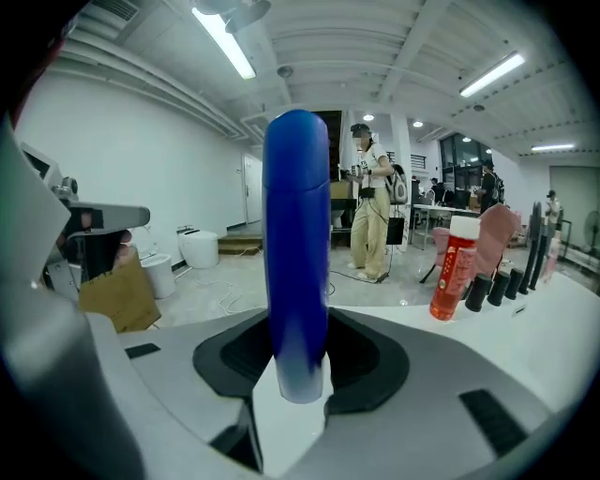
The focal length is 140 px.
[INFO] depth of the spot at pixel (263, 286): 1.40 m
[INFO] the spot at pixel (190, 125) or the spot at pixel (238, 115) farther away: the spot at pixel (238, 115)
[INFO] person pixel: (370, 212)
